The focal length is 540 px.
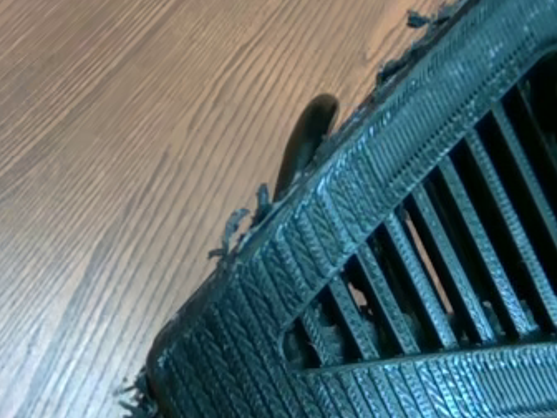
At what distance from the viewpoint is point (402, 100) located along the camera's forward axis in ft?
0.207

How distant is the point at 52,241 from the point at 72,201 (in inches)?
1.55

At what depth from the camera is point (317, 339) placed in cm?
6.3

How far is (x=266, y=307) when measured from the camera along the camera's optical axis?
6.2 centimetres

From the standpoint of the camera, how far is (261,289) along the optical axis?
6.2 cm

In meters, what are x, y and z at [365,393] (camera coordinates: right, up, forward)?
(0.010, -0.022, 0.061)

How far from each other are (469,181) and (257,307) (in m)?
0.031

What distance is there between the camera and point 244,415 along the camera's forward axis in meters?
0.061

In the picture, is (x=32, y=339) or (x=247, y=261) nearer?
(x=247, y=261)

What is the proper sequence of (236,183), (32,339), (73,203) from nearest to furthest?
(32,339) → (73,203) → (236,183)

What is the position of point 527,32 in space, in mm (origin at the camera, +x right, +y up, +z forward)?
(28, 20, 61)

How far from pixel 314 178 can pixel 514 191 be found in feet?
0.085

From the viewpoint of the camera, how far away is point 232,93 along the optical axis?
55.6 centimetres

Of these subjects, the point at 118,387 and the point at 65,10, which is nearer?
the point at 118,387

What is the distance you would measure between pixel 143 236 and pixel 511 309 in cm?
41.5

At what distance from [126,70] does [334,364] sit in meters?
0.517

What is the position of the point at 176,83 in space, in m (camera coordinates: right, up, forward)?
(-0.101, 0.123, 0.541)

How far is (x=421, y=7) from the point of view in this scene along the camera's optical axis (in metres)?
0.711

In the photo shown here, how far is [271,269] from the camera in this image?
6.2cm

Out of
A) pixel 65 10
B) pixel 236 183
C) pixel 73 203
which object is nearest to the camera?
pixel 73 203

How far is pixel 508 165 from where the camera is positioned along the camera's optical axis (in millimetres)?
67

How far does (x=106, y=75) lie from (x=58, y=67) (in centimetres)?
4.3
